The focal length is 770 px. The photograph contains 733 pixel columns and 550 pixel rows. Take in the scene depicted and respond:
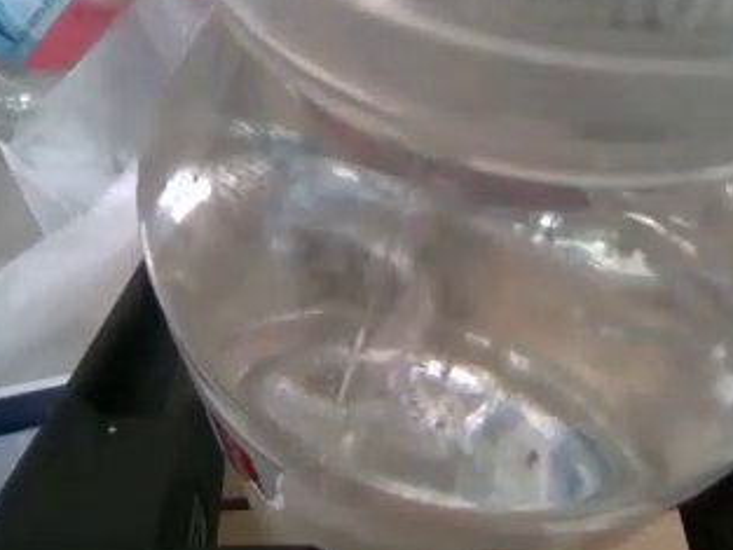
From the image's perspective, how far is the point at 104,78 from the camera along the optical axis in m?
0.349

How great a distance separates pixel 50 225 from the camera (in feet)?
1.035

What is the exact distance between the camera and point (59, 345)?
26.5 cm

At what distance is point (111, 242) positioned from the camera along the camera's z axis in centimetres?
27.2

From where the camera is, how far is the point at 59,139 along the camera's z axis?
33.0 cm

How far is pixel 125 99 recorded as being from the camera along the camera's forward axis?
0.351 m

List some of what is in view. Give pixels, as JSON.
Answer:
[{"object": "held bottle", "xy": [514, 244]}]

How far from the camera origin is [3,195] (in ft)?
1.014
